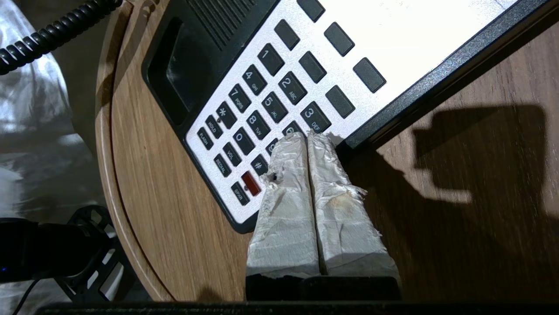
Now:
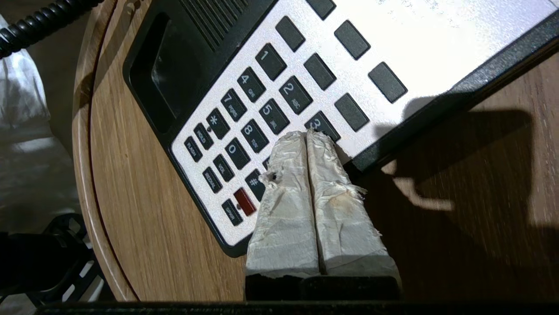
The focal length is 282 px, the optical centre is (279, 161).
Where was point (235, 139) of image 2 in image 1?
[241, 128]
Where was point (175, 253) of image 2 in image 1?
[190, 235]
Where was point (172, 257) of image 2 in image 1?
[187, 239]
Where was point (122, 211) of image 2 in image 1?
[142, 198]
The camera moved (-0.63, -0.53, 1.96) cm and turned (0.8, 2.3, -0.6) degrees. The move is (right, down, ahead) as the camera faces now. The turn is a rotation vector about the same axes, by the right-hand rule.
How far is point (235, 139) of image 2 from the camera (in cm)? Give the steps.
In image 1: (241, 128)
Lens distortion: small
Corrected for the turn = (241, 128) rotated by (-0.8, -2.3, 0.6) degrees = (230, 131)
Parallax in y = 131 - 139 = -8 px, too small to triangulate
Depth: about 14.8 cm
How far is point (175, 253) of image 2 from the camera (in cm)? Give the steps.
In image 1: (190, 235)
Lens distortion: small
Corrected for the turn = (190, 235) rotated by (-0.8, -2.3, 0.6) degrees = (176, 239)
Parallax in y = 239 - 253 = -14 px
Pixels from centre = 239 - 161 = 78 px
Depth = (focal length * move down - pixels from centre * move ahead) / parallax = (282 * (-0.53) - 78 * 1.96) / (-14) = (-149.46 - 152.88) / (-14) = -302.34 / (-14) = 21.6 cm
